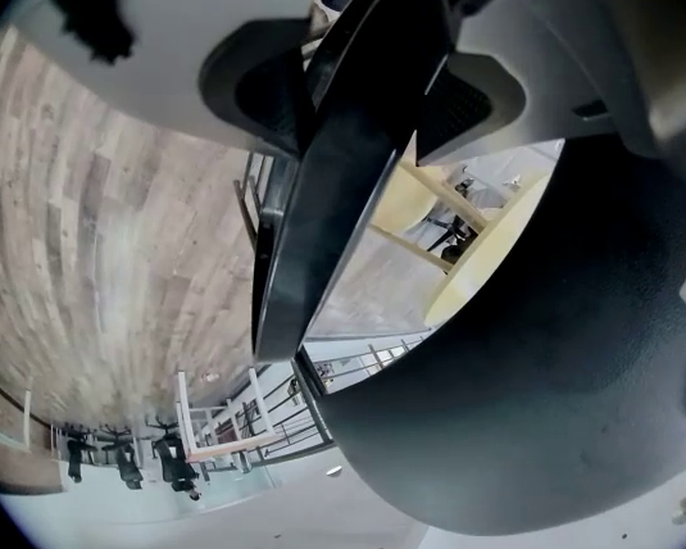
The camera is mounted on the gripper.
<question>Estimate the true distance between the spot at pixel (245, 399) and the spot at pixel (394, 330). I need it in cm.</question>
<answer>254.2 cm</answer>
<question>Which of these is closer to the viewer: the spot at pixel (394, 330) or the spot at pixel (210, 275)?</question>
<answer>The spot at pixel (210, 275)</answer>
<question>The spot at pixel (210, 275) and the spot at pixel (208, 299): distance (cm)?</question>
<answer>19.4 cm</answer>
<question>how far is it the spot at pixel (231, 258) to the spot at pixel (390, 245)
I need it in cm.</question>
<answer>107.4 cm</answer>
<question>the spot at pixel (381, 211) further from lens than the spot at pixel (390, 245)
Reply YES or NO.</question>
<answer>NO</answer>
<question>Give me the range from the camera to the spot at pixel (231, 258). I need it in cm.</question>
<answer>90.6 cm</answer>
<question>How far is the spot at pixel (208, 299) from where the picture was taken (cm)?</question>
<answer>101.2 cm</answer>
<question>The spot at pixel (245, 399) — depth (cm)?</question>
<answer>229.1 cm</answer>
